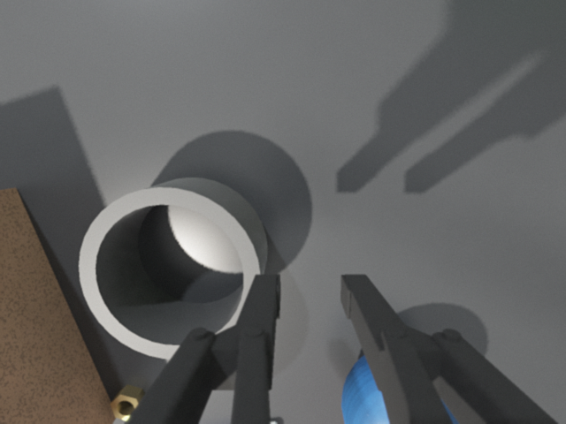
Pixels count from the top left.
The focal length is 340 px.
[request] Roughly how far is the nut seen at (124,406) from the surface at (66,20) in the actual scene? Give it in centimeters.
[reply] 25.2 centimeters
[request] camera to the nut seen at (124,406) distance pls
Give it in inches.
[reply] 9.4 inches
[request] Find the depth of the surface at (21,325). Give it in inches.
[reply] 7.5 inches
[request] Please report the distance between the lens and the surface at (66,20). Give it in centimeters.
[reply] 19.3 centimeters
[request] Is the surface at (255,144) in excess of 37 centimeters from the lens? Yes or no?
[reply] no
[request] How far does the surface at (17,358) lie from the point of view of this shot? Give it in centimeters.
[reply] 18.4 centimeters
